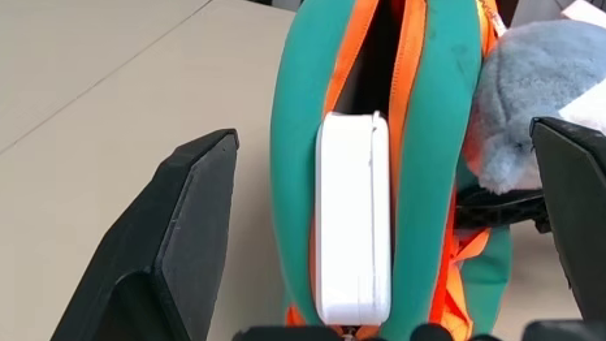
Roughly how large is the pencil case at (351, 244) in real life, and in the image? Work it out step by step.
True span ~ 8.4 cm
Opposite edges: (351, 115), (351, 326)
Apparent span = 326 - 115 = 211 px
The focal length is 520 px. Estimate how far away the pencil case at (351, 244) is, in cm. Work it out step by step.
Distance = focal length * true span / apparent span = 520 * 8.4 / 211 = 20.7 cm
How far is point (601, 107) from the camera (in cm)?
20.7
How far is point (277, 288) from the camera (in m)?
0.369
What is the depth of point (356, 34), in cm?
22.5
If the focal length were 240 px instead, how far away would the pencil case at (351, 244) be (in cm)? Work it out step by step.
Distance = focal length * true span / apparent span = 240 * 8.4 / 211 = 9.6 cm
